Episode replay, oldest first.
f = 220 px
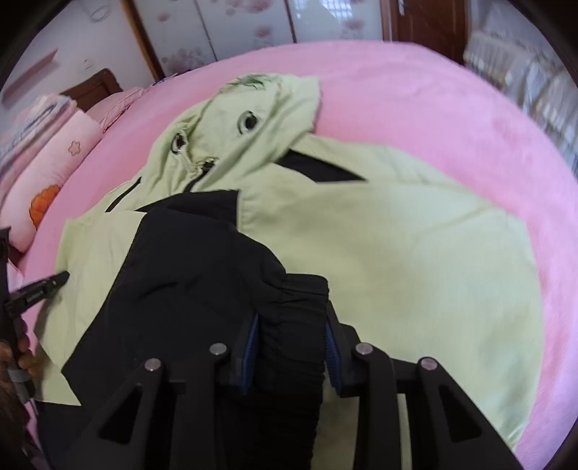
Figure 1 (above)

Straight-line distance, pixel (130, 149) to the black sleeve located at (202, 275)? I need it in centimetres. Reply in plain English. The black sleeve located at (202, 275) lies at a distance from pixel (130, 149) of about 45.4 cm.
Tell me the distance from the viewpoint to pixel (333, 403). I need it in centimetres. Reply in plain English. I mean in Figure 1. Pixel (333, 403) is at a depth of 9.3 cm.
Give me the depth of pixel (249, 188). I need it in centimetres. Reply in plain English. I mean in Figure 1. Pixel (249, 188) sits 18.1 cm from the camera.
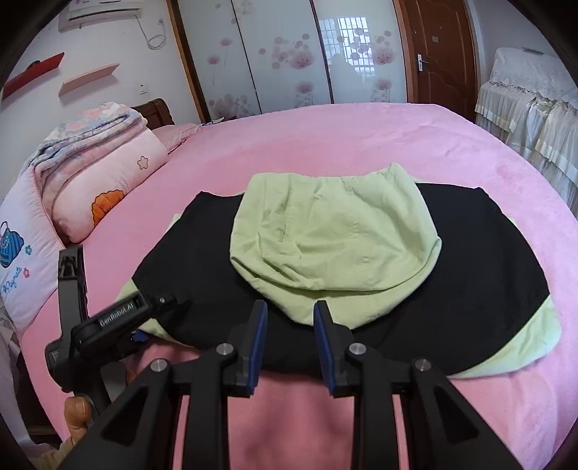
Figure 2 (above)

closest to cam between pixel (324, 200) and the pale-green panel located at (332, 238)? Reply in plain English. Pixel (324, 200) and the pale-green panel located at (332, 238) differ in depth, and the closer of them is the pale-green panel located at (332, 238).
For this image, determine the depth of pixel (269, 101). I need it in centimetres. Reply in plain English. Pixel (269, 101) has a depth from the camera of 181.5 cm.
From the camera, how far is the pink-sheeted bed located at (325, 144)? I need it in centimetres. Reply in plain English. The pink-sheeted bed located at (325, 144) lies at roughly 59.0 cm from the camera.
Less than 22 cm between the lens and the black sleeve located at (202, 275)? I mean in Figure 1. yes
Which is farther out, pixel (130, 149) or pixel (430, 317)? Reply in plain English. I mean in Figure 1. Of pixel (130, 149) and pixel (430, 317), the more remote from the camera is pixel (130, 149).
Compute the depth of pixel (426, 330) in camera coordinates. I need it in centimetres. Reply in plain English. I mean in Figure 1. The range from the camera to pixel (426, 330) is 9.8 cm.
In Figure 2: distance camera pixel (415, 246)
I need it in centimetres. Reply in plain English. Seen from the camera, pixel (415, 246) lies at a depth of 21.2 cm.
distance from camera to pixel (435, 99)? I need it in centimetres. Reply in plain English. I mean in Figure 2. The picture puts pixel (435, 99) at a depth of 175.2 cm.
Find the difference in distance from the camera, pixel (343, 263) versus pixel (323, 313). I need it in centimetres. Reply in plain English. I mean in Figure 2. Relative to pixel (323, 313), pixel (343, 263) is further back by 11.5 cm.
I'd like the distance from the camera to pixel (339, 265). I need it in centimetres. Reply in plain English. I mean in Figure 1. Looking through the camera, pixel (339, 265) is about 13.2 cm away.
